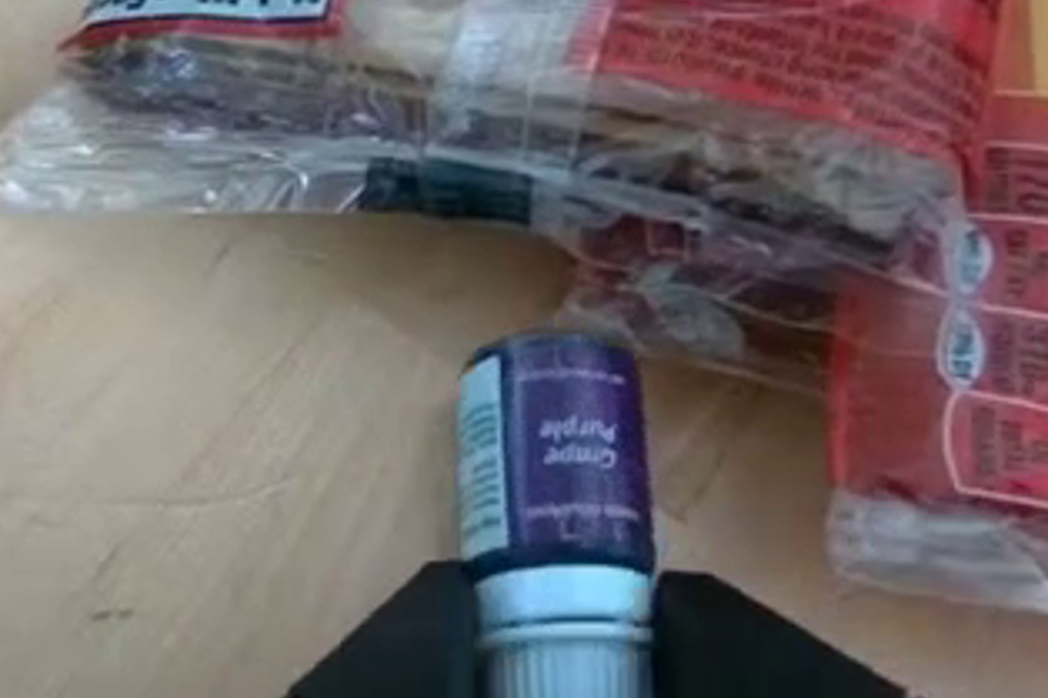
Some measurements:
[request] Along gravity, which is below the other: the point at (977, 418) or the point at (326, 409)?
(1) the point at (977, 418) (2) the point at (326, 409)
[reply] (2)
